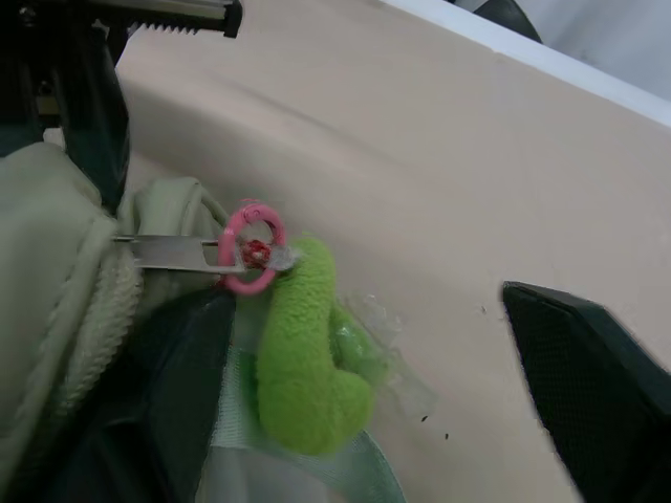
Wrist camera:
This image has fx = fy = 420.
From the camera, how far is the lime-green plush keychain at 304,355?
A: 20.3 cm
B: 11.0 cm
B
I want to know how far the surface at 63,221 is from the camera.
A: 3.2 cm
B: 7.0 cm
C: 4.7 cm
D: 10.5 cm
B
Which lies at the greater depth: the surface at 327,435 or the surface at 91,235?
A: the surface at 327,435
B: the surface at 91,235
A
